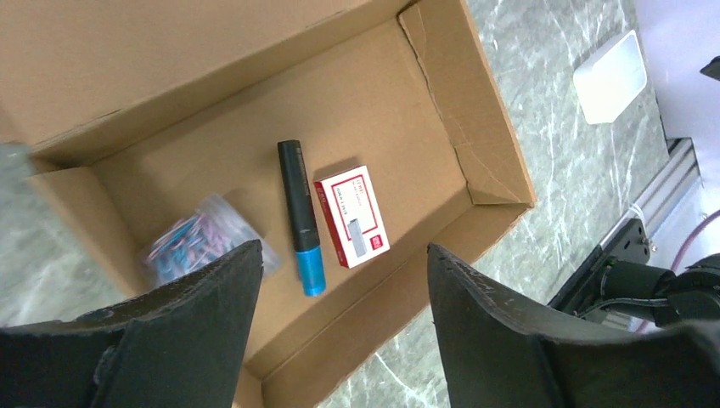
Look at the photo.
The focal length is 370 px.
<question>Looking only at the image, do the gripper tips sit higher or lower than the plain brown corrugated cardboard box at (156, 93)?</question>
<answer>lower</answer>
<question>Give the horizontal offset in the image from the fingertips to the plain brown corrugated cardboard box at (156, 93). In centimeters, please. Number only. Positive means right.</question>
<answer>-8.9</answer>
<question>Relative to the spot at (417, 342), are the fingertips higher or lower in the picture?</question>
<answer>higher</answer>
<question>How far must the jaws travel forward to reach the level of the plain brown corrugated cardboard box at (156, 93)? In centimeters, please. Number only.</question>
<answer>6.6</answer>
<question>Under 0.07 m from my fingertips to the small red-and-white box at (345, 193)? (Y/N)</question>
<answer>N</answer>
